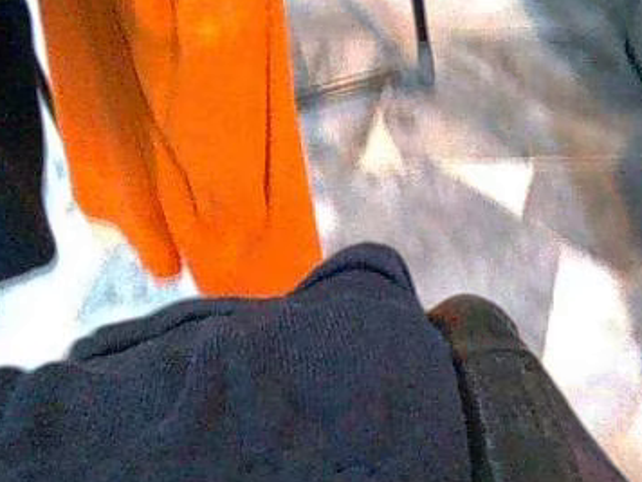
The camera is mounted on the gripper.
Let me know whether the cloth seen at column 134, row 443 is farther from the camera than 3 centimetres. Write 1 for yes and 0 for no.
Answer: 1
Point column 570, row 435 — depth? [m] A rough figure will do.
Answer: Roughly 0.06 metres.
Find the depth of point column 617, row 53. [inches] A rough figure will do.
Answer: Roughly 45 inches.
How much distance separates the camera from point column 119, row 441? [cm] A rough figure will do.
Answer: Roughly 7 centimetres.
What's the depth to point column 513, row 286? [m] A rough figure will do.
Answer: Roughly 0.90 metres.
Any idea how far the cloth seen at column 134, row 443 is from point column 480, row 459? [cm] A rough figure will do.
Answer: Roughly 3 centimetres.
